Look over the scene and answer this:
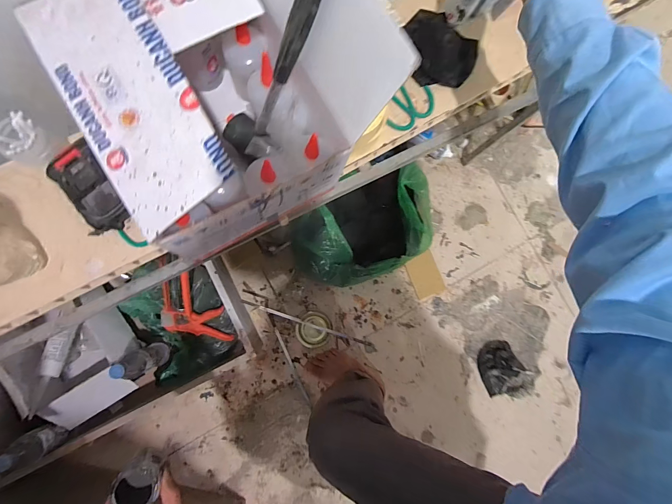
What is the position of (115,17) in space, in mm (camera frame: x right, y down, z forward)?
(-218, -232, 318)

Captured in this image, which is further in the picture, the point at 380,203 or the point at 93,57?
the point at 380,203

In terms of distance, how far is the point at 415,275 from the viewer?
3.341 feet

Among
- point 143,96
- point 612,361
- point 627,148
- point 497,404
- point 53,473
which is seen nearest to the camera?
point 612,361

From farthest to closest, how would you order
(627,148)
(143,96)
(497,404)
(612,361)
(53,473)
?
(497,404)
(53,473)
(143,96)
(627,148)
(612,361)

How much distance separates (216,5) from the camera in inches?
13.15

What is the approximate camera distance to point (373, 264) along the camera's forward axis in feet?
2.67

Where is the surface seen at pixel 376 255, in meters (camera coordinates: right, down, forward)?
(0.102, 0.010, 0.814)

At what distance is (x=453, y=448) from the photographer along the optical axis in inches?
38.28

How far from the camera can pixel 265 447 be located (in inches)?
35.97

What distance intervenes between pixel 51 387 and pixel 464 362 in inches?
43.78

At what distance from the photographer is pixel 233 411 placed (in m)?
0.91

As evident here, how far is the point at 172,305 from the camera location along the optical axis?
0.81m

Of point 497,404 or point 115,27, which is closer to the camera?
point 115,27

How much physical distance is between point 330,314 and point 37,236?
0.70 metres

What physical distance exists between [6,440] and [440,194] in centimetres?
131.4

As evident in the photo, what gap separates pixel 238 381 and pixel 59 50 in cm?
83.6

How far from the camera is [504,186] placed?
108.4 centimetres

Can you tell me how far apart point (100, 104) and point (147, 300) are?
24.73 inches

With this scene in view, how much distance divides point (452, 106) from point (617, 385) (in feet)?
1.51

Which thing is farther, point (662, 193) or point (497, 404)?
point (497, 404)

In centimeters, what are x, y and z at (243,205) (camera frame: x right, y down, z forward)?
(-9.7, -4.9, 33.6)

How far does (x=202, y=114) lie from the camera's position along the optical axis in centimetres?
29.2
